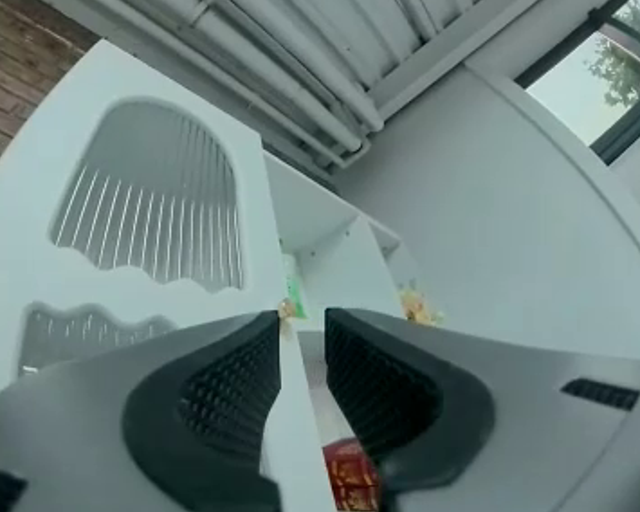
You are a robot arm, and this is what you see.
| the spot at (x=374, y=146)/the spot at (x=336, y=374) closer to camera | the spot at (x=336, y=374) |
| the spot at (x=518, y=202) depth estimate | 101.1 centimeters |
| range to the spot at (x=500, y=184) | 106.6 centimeters |
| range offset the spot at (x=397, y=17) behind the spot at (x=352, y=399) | 98.2 centimeters |
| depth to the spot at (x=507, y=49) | 109.1 centimeters |
